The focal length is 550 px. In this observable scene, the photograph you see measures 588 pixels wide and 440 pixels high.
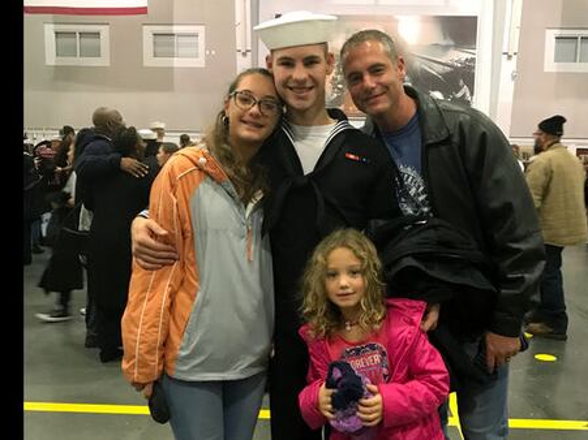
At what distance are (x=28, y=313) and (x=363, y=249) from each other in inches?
190

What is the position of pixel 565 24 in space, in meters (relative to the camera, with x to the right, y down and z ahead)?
(3.81, -2.76, 7.61)

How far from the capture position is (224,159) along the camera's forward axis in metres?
1.62

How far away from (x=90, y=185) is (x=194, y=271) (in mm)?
2867

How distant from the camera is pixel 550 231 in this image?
4.66 metres

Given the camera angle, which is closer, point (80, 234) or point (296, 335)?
point (296, 335)

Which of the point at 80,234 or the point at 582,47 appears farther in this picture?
the point at 582,47

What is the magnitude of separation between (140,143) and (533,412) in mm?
3262

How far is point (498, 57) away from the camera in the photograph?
293 inches

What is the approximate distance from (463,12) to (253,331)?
6742mm

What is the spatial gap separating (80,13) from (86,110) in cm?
136

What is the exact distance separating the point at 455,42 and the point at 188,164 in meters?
6.47

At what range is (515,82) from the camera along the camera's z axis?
24.8 feet

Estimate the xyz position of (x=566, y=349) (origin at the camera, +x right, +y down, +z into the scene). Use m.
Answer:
(2.25, 1.07, 4.47)

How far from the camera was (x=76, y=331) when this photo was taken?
16.4ft

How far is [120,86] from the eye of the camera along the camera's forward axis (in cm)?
803

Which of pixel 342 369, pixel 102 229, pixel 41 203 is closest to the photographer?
pixel 342 369

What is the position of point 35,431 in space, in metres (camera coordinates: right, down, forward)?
(-1.47, 1.21, 3.23)

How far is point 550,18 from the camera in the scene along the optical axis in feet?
24.9

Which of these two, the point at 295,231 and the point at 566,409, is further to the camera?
the point at 566,409

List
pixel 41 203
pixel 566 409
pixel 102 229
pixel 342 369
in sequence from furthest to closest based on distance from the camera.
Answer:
pixel 41 203 → pixel 102 229 → pixel 566 409 → pixel 342 369

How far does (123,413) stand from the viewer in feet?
11.2

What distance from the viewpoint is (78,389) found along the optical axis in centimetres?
378
